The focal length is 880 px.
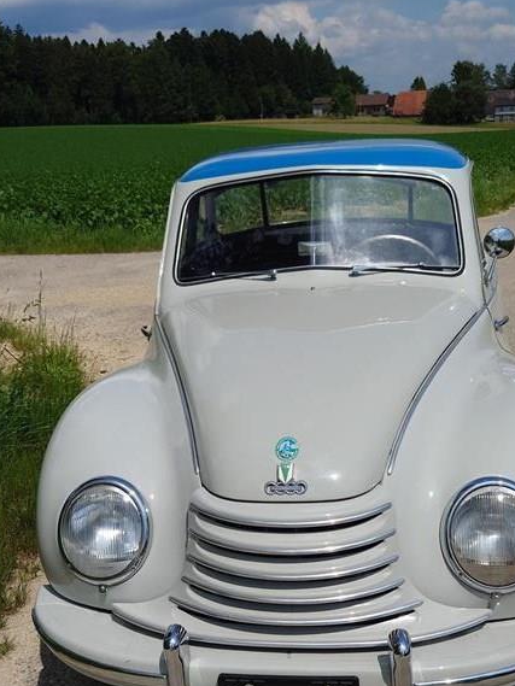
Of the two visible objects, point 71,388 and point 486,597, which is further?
point 71,388

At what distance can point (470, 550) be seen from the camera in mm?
2548

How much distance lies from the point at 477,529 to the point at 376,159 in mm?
2175

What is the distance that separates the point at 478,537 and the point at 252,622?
28.0 inches

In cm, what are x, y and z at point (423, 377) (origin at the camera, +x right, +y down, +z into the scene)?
(58, 12, 307)

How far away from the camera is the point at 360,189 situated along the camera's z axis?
162 inches

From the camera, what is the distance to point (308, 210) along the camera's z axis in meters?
4.13

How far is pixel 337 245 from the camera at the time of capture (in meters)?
4.00

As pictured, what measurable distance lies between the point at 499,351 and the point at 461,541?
1291 millimetres

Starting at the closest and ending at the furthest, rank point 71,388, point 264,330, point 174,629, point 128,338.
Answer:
point 174,629, point 264,330, point 71,388, point 128,338

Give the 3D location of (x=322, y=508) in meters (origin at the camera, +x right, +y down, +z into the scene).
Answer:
(0.19, 0.49, 2.59)

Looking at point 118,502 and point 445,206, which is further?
point 445,206

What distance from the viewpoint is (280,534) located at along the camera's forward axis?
2.57 m

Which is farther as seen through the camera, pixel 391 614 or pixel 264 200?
pixel 264 200

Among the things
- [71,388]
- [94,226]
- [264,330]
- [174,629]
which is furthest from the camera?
[94,226]

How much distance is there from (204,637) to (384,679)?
532mm

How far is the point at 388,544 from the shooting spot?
2577 mm

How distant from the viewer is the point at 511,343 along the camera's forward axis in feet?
25.4

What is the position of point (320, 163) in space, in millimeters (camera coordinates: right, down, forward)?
(298, -848, 4207)

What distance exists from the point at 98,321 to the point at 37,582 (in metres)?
5.16

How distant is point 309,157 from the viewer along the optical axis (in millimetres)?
4261

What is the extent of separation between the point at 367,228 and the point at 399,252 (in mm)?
192

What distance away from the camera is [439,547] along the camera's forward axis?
8.43 feet
